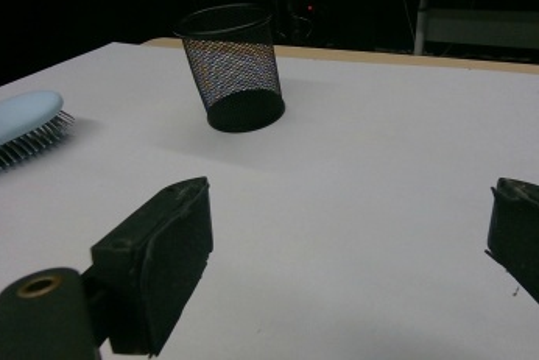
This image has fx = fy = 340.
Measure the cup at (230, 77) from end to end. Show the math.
True span ≈ 12.4 cm
Edge pixels: (220, 7), (239, 132)
Apparent span = √((239 - 220)² + (132 - 7)²) = 126 px
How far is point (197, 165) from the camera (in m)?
0.296
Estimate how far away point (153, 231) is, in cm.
6.5
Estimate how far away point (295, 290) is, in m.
0.194
